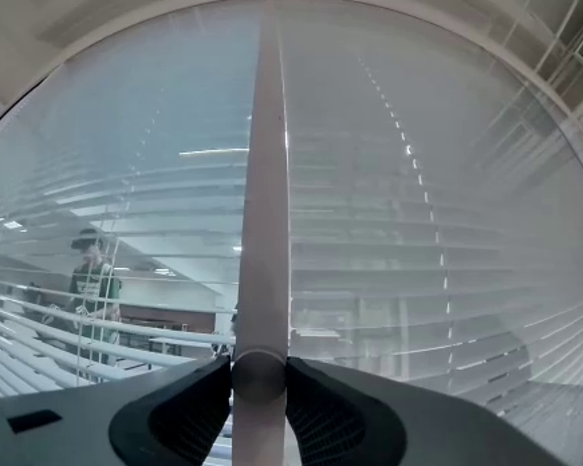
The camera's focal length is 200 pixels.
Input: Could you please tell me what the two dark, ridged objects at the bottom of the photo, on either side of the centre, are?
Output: They appear to be the fingertips of the gripper.
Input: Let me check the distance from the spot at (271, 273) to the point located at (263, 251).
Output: 15 mm.
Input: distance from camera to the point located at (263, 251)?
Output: 121 mm.
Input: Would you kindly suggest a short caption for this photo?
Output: Gripper in front of window blinds
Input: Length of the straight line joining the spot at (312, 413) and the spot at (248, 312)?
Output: 62 mm.
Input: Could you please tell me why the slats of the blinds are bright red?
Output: The slats aren't red; they look pale, in white or light grey.
